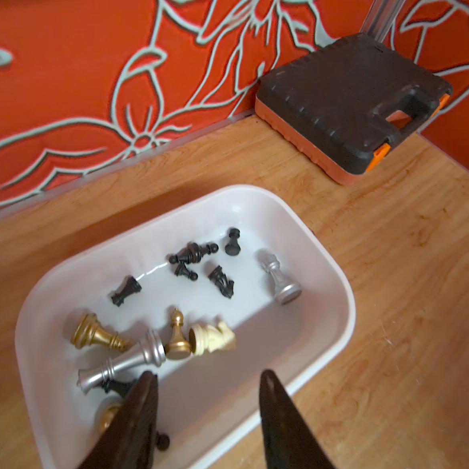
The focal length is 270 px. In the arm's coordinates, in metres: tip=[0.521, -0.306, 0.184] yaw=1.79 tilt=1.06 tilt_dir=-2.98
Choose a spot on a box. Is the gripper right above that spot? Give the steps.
Box: at (238, 192)
Spot straight below the gripper: (190, 407)
Error right in the image ≈ 0.042 m
Error up in the image ≈ 0.169 m
Image right, in the arm's axes = (cos(yaw), sin(yaw)) = (cos(1.79), sin(1.79)) = (-0.217, 0.976)
Image up, in the arm's axes = (-sin(yaw), cos(yaw)) = (-0.976, -0.217)
Move = error right · image right + error up · image up = 0.042 · (-0.217, 0.976) + 0.169 · (-0.976, -0.217) = (-0.174, 0.004) m
Target = tip + move = (0.521, -0.306) + (-0.174, 0.004) = (0.347, -0.302) m
Length of the move = √((-0.174)² + 0.004²) = 0.174 m
Lined up (within 0.02 m)? 0.174 ≥ 0.02, so no
